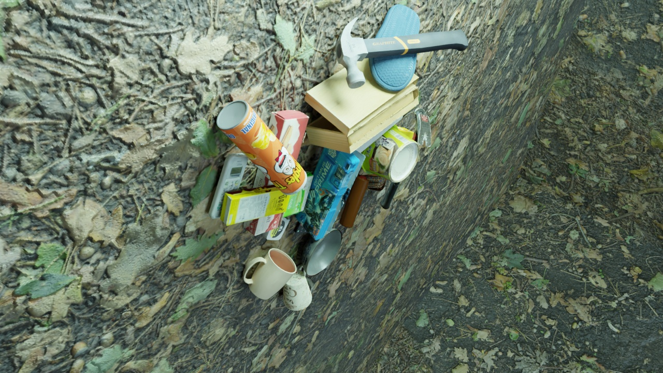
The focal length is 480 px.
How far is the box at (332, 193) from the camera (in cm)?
111.1
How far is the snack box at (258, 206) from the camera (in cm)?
93.2
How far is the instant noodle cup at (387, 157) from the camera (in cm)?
122.7
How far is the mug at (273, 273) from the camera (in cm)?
113.6
